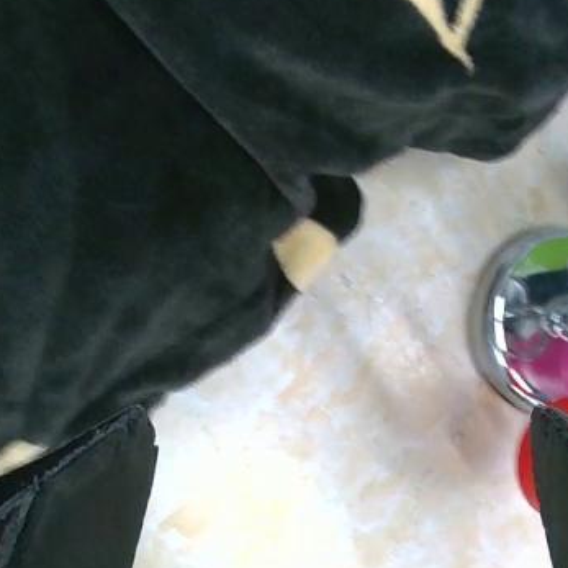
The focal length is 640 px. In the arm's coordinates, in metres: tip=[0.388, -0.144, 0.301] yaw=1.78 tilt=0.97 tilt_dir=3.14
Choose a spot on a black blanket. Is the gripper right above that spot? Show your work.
Black blanket: pixel (85, 157)
Where the gripper would land: (222, 400)
Gap right in the image ≈ -0.067 m
Gap up in the image ≈ 0.088 m
Image right, in the arm's axes = (cos(yaw), sin(yaw)) = (cos(1.78), sin(1.78)) = (-0.208, 0.978)
Image up, in the arm's axes = (-sin(yaw), cos(yaw)) = (-0.978, -0.208)
Move = gap right × image right + gap up × image up = -0.067 × (-0.208, 0.978) + 0.088 × (-0.978, -0.208) = (-0.072, -0.084) m
Target = tip + move = (0.388, -0.144) + (-0.072, -0.084) = (0.316, -0.228) m
Distance to move = √((-0.072)² + (-0.084)²) = 0.111 m
Lined up (within 0.02 m)? 0.111 ≥ 0.02, so no
